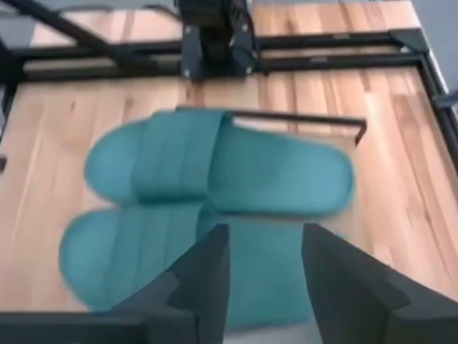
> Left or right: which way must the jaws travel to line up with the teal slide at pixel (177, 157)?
Left.
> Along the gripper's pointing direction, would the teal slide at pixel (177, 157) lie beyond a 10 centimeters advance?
Yes.
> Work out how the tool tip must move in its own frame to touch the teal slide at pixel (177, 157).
6.4 centimeters to the left / 3.8 centimeters down / 19.8 centimeters forward.
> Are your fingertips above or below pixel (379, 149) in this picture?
Below.
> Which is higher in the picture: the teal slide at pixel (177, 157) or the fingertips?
The teal slide at pixel (177, 157).
